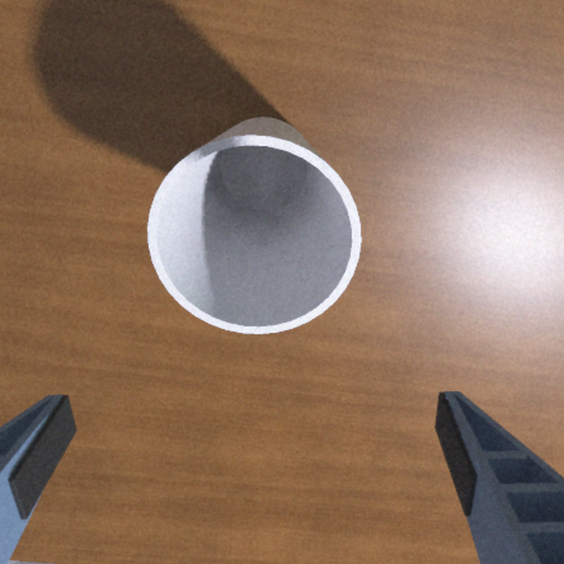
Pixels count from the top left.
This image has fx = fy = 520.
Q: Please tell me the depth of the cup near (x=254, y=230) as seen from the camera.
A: Roughly 25.3 centimetres.
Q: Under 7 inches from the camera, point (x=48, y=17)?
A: No.
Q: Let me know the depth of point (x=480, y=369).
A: Roughly 32.2 centimetres.
